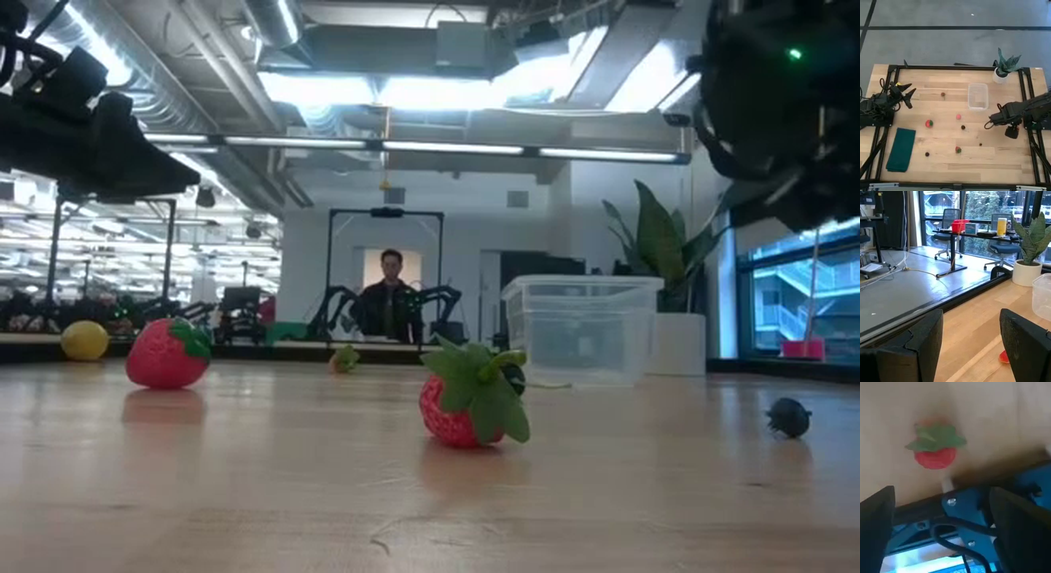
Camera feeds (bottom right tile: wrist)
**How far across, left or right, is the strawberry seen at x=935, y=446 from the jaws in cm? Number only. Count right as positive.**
-0.4

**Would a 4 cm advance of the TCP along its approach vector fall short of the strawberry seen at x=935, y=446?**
yes

